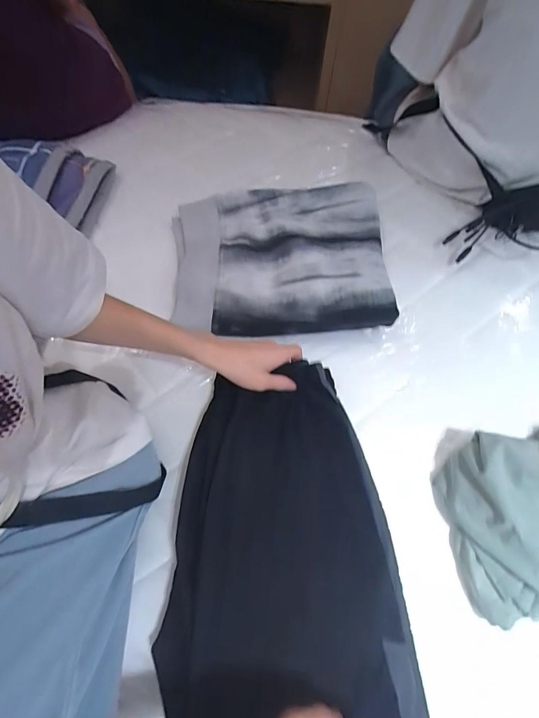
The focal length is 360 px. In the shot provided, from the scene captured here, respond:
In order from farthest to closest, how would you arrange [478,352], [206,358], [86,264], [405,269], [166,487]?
[405,269], [478,352], [166,487], [206,358], [86,264]

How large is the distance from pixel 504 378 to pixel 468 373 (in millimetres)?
53

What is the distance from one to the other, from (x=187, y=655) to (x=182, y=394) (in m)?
0.312

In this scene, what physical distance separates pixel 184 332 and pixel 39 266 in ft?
0.557

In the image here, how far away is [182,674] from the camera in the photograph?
1.273 ft

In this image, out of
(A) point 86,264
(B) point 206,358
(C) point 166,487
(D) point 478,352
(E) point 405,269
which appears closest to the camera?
(A) point 86,264

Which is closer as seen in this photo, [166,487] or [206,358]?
[206,358]

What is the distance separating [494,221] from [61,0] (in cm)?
88.3

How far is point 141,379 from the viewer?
1.809ft

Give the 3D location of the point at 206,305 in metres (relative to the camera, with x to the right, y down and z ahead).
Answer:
(-0.100, -0.084, 0.573)

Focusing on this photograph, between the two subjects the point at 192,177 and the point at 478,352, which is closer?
the point at 478,352

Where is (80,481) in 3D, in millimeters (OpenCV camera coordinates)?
(-207, 135, 397)

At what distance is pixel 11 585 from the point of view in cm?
31.9

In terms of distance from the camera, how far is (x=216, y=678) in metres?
0.384

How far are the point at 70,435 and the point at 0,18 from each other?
0.781m

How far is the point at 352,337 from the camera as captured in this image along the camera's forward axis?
0.585 metres

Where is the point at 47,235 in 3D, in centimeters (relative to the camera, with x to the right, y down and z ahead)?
(-18.6, -10.4, 30.4)

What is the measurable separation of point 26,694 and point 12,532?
12.9 centimetres

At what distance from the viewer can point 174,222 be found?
2.123ft

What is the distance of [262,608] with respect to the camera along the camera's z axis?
1.349ft

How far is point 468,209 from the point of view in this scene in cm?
67.2

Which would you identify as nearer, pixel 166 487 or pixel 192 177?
pixel 166 487

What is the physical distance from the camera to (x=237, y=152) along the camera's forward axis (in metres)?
0.680
